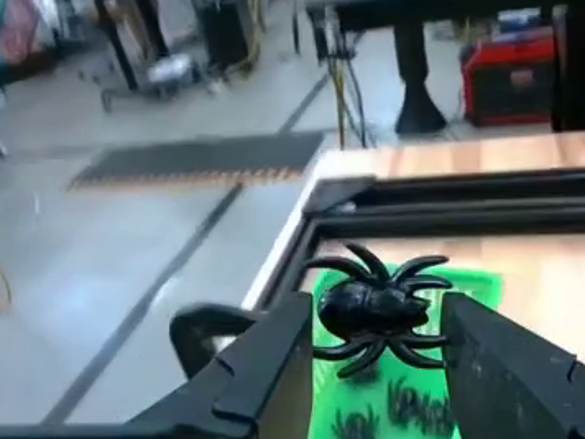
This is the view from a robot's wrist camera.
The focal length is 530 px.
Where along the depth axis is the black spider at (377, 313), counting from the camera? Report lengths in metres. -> 0.11 m
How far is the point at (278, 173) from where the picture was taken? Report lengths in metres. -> 2.61 m
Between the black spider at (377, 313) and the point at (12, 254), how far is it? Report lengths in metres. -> 2.79 m
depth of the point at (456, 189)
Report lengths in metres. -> 0.47 m
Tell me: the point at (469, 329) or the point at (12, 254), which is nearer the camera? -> The point at (469, 329)
